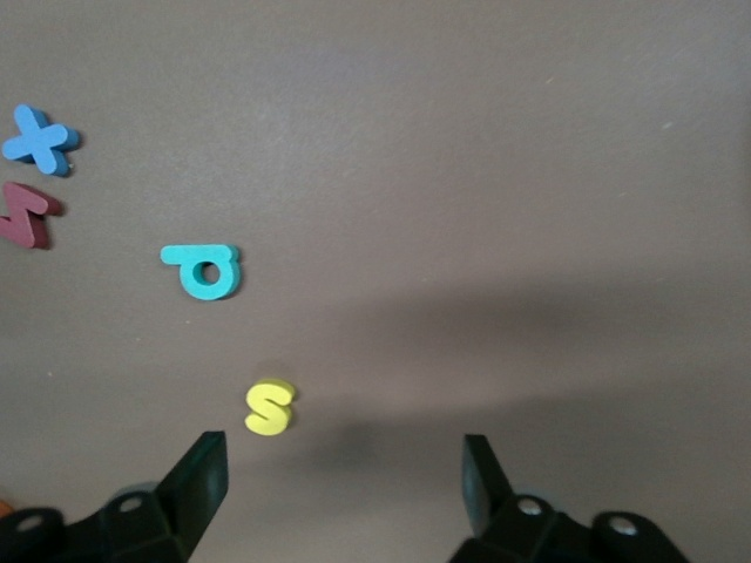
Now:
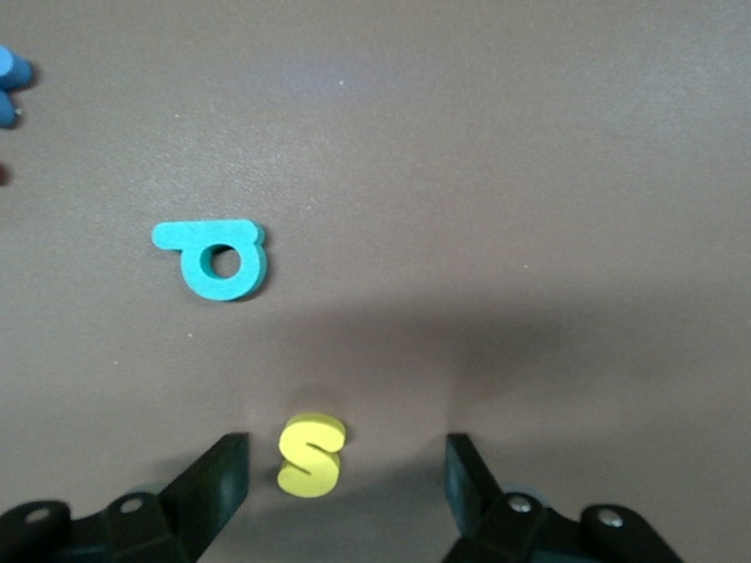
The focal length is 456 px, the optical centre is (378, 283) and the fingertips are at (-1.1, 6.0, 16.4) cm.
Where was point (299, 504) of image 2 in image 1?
[262, 440]
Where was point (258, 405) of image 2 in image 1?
[234, 372]
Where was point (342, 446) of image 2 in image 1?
[291, 401]
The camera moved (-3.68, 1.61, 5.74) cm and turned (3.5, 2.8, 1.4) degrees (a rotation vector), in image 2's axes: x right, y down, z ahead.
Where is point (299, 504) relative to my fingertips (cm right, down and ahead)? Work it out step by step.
In image 1: (262, 440)
Lens distortion: small
Without the rotation = (262, 440) rotated by (-3.5, -2.8, -1.4) degrees = (239, 478)
Shift in x = 239 - 299 = -60 px
Pixels from centre = 239 - 378 = -139 px
Depth = (focal length * move right - pixels from centre * move ahead) / shift = (456 * (-3.68) - (-139) * 5.74) / (-60) = (-1678.08 - (-797.86)) / (-60) = -880.22 / (-60) = 14.7 cm
Right of the camera = (x - centre x) * depth / focal length = (299 - 378) * 14.7 / 456 = -2.5 cm
Down from the camera = (y - centre y) * depth / focal length = (504 - 283) * 14.7 / 456 = 7.1 cm
Offset = (right, down, depth) - fingertips = (-2.5, 7.1, 14.7) - (-1.1, 6.0, 16.4) = (-1.4, 1.1, -1.7) cm
Would closing now pinch that exact spot? maybe
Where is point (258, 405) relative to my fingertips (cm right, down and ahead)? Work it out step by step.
In image 1: (234, 372)
Lens distortion: small
Without the rotation = (234, 372) rotated by (-3.5, -2.8, -1.4) degrees = (209, 407)
Shift in x = 209 - 258 = -49 px
Pixels from centre = 209 - 378 = -169 px
Depth = (focal length * move right - pixels from centre * move ahead) / shift = (456 * (-3.68) - (-169) * 5.74) / (-49) = (-1678.08 - (-970.06)) / (-49) = -708.02 / (-49) = 14.4 cm
Right of the camera = (x - centre x) * depth / focal length = (258 - 378) * 14.4 / 456 = -3.8 cm
Down from the camera = (y - centre y) * depth / focal length = (405 - 283) * 14.4 / 456 = 3.9 cm
Offset = (right, down, depth) - fingertips = (-3.8, 3.9, 14.4) - (-1.1, 6.0, 16.4) = (-2.7, -2.1, -2.0) cm
Would closing now pinch that exact spot? no
